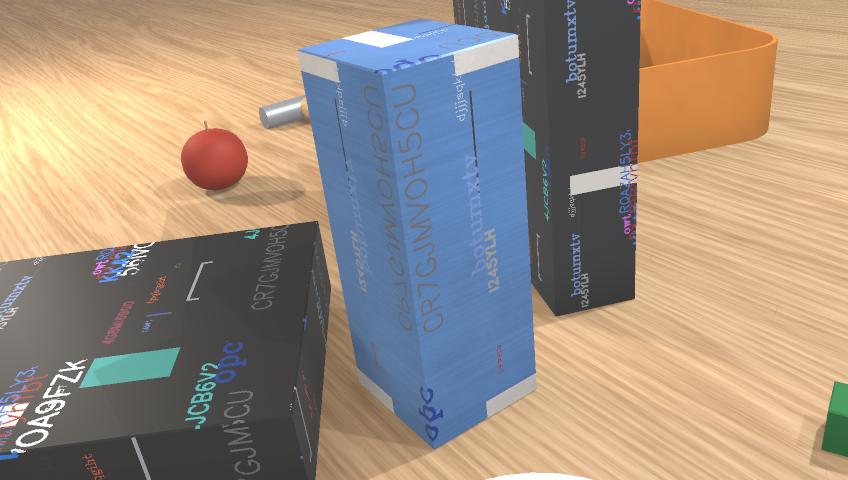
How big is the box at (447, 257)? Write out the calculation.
Physical size ≈ 20.7 cm
Endpoints: (403, 23), (478, 422)
Apparent size = √((478 - 403)² + (422 - 23)²) = 406 px
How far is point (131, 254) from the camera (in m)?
0.499
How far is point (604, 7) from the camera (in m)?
0.394
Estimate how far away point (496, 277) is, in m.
0.366
